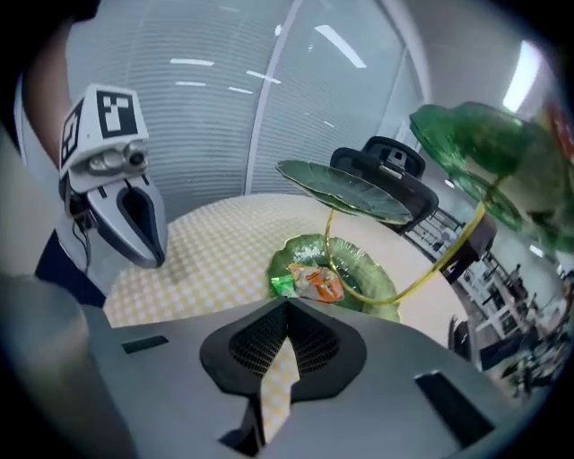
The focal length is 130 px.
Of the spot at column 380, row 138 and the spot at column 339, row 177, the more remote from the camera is the spot at column 380, row 138.
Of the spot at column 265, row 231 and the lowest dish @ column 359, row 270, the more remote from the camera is the spot at column 265, row 231.
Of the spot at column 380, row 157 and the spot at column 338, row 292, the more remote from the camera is the spot at column 380, row 157.
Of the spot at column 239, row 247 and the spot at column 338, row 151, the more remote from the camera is the spot at column 338, row 151.
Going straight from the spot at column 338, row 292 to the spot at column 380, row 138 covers 64.2 cm.
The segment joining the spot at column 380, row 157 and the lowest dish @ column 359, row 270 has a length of 50.6 cm.
